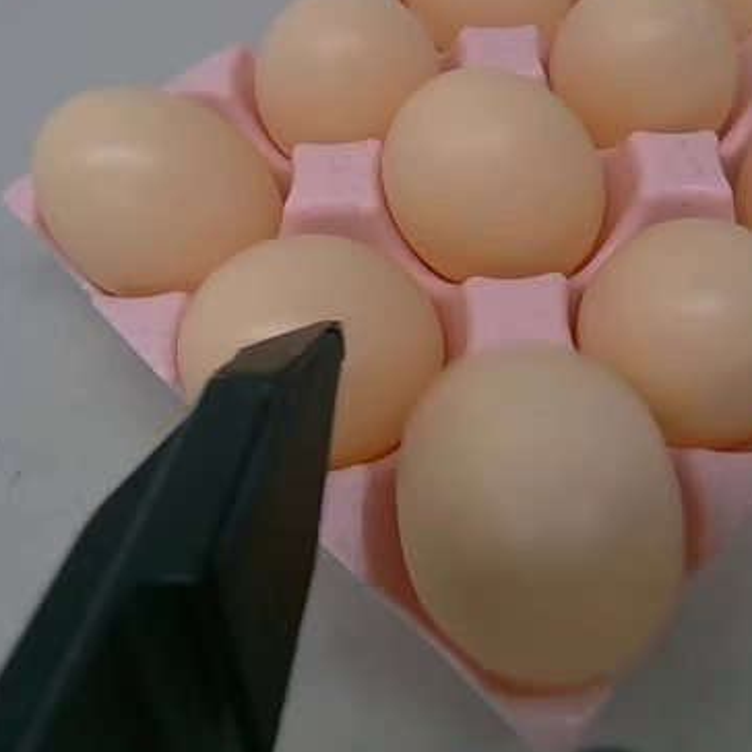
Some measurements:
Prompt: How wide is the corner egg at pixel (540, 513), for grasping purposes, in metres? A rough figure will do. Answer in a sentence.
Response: From the image, the width of the corner egg at pixel (540, 513) is estimated at 0.04 m.

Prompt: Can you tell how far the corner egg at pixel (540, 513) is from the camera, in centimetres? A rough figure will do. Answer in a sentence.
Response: Along the camera's viewing axis, the corner egg at pixel (540, 513) is 10 cm out.

